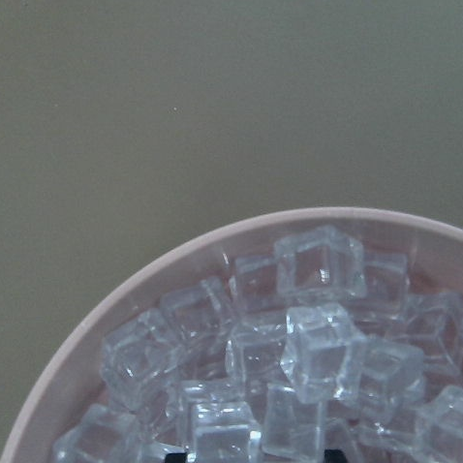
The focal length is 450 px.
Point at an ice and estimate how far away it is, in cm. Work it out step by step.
Position in the image: (322, 360)
Edges: (317, 401), (329, 303)
Apparent size = √((329 - 317)² + (401 - 303)²) = 99 px
Actual size ≈ 3.4 cm
Depth = focal length × actual size / apparent size = 450 × 3.4 / 99 = 15.5 cm
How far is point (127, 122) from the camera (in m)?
0.245
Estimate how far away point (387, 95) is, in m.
0.243
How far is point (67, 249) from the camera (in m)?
0.233
